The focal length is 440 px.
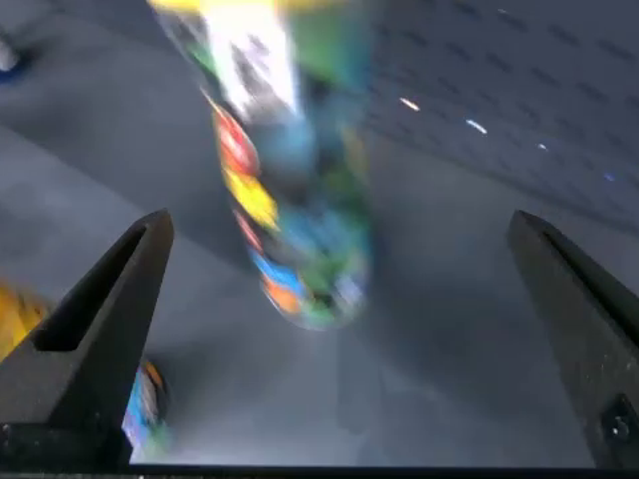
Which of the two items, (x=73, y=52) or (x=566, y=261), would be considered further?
(x=73, y=52)

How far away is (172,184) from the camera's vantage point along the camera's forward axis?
0.33 metres

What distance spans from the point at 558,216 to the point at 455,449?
17.1 cm

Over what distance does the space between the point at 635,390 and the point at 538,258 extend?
0.127 feet

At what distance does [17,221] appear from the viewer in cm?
32.2

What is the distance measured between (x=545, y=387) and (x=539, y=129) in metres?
0.15

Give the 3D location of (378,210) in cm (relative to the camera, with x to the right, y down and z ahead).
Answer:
(4.1, -2.0, 30.4)

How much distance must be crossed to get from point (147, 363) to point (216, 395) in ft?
0.16

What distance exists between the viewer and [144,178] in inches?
13.30

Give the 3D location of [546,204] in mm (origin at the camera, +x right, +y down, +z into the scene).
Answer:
(156, -24, 308)

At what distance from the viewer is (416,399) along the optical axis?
23.9 centimetres

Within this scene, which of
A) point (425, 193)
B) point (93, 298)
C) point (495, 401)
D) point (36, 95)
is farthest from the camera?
point (36, 95)

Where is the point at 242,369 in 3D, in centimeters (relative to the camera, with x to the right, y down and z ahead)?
(-4.4, 7.5, 25.2)

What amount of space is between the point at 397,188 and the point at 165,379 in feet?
0.65

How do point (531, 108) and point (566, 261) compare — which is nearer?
point (566, 261)

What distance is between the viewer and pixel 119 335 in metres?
0.09

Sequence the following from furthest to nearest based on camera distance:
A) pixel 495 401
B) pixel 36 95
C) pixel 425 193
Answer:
pixel 36 95
pixel 425 193
pixel 495 401

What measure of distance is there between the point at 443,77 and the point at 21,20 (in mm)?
459

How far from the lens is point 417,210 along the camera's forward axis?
30.2 cm

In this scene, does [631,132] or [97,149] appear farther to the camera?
[97,149]

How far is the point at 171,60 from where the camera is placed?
1.374 ft

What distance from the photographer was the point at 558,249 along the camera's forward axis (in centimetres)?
10.4

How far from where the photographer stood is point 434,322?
0.26m
